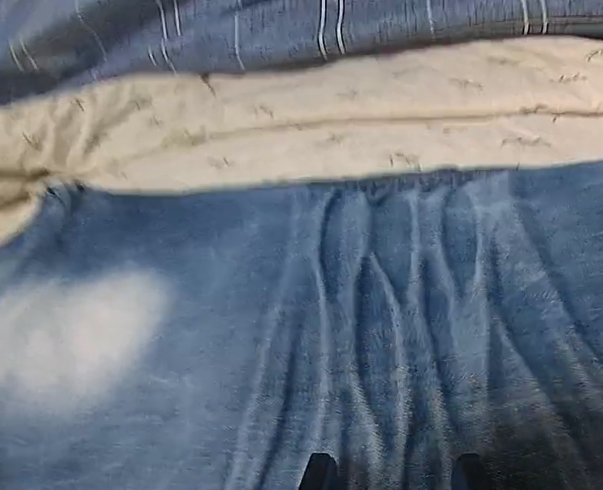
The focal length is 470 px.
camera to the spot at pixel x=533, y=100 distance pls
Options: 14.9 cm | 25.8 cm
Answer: 25.8 cm
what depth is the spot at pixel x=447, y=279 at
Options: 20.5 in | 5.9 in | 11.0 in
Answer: 5.9 in
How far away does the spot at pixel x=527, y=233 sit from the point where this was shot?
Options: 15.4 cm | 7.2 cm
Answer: 15.4 cm
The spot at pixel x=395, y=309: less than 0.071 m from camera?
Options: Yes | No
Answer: No
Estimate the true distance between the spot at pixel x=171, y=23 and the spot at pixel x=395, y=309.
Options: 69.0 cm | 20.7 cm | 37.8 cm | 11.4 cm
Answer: 37.8 cm
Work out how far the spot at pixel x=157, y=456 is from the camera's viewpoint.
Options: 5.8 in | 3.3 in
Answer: 5.8 in
